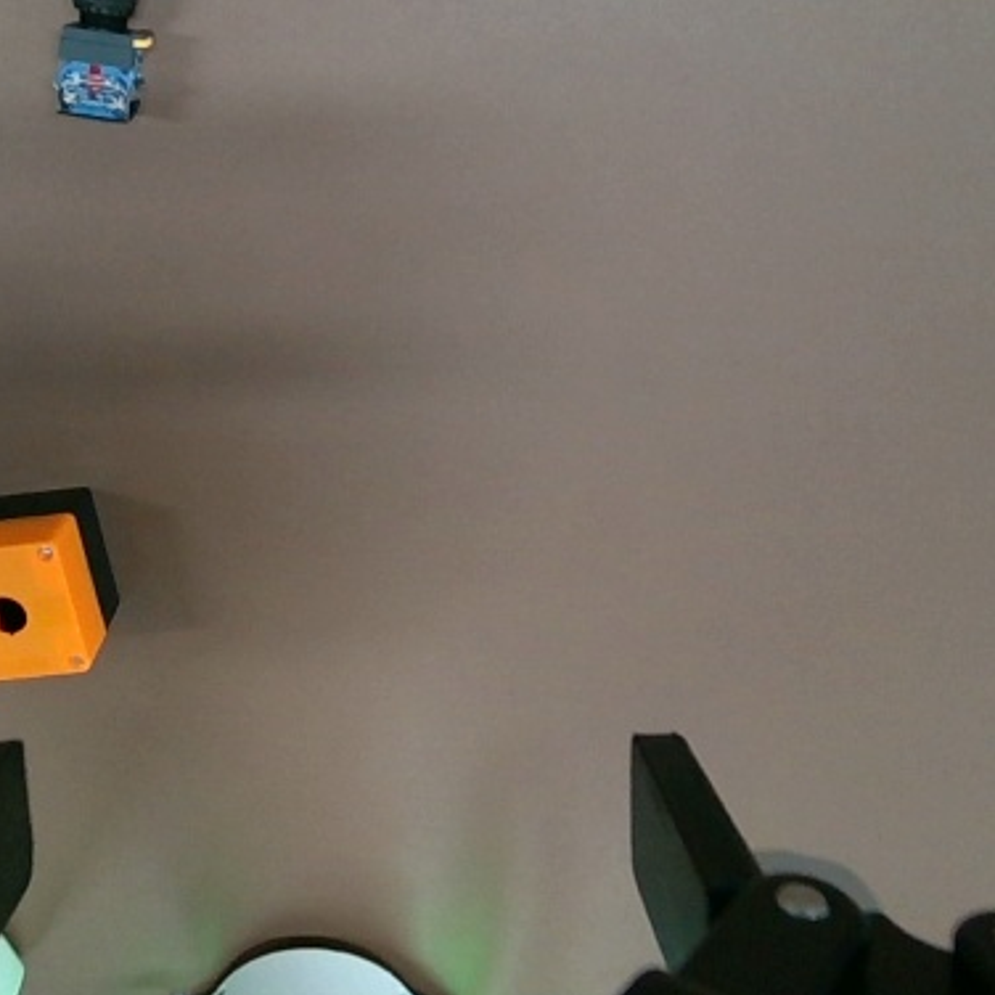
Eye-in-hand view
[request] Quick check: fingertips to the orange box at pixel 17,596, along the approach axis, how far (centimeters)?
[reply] 35 centimeters
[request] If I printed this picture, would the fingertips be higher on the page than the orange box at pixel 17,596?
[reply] no
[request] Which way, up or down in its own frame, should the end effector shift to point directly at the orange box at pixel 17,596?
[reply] down
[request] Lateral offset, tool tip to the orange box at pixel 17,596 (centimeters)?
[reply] left by 18 centimeters
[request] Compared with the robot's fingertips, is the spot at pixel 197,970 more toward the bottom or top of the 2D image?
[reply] bottom
